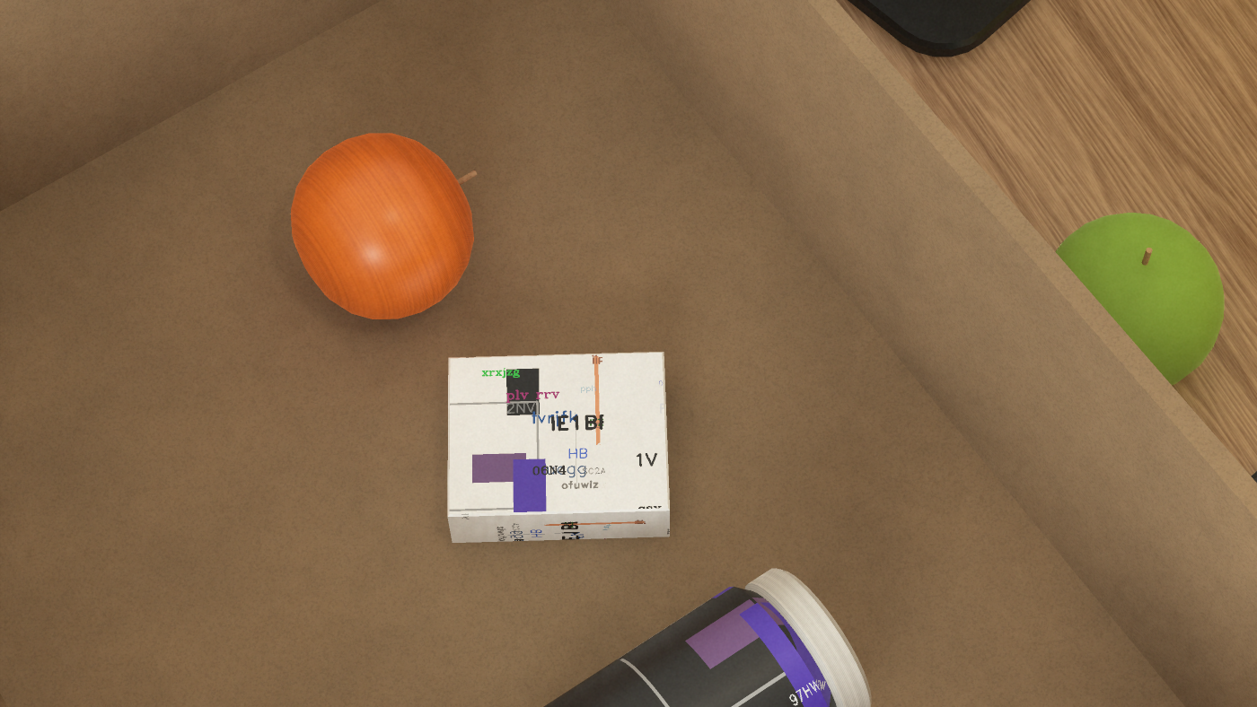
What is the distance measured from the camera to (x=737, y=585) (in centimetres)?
104.0

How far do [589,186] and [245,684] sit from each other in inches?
10.45

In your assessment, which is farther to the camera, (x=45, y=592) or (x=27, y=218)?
(x=27, y=218)

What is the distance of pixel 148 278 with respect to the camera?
1107 millimetres

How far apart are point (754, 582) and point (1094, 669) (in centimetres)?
14.7

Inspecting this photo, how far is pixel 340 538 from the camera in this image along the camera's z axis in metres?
1.05

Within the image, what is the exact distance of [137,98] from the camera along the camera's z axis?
1118 millimetres

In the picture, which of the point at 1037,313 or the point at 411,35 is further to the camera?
the point at 411,35

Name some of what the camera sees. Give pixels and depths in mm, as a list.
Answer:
- box (558, 447): 1038 mm

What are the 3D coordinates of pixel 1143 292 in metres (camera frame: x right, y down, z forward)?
(0.205, -0.024, 1.028)

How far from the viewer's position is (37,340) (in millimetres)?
1094

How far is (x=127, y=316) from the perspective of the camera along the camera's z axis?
109.9 cm

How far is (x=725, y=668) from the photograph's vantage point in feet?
3.11

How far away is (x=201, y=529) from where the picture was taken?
1.05 metres

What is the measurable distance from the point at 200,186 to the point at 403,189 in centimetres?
13.1

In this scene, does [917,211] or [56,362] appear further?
[56,362]

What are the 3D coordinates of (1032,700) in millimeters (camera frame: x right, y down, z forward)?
(159, 137, 1017)

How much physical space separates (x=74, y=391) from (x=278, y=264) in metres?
0.10
